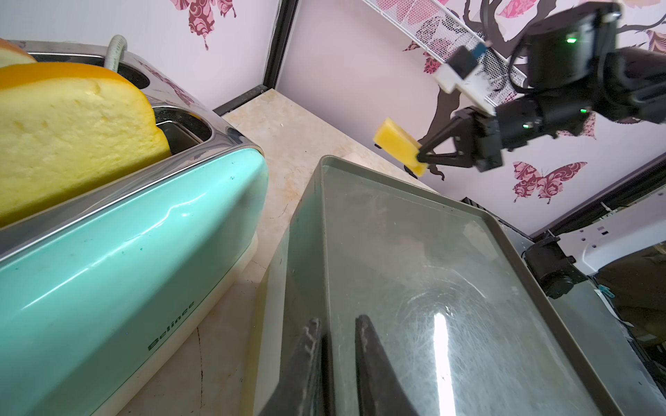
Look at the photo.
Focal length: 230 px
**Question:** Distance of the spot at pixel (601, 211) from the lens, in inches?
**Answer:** 26.6in

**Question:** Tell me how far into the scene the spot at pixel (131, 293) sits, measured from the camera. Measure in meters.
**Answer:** 0.121m

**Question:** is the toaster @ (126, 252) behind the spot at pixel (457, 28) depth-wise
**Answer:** no

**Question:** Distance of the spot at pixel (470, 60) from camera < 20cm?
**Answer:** no

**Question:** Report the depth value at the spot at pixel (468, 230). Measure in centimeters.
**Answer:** 23.2cm

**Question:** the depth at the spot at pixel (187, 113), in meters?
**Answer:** 0.178m

